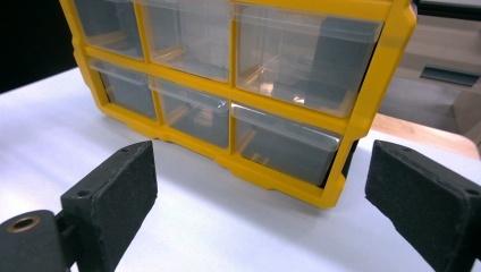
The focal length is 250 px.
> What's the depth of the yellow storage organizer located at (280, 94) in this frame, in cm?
approximately 23.7 cm
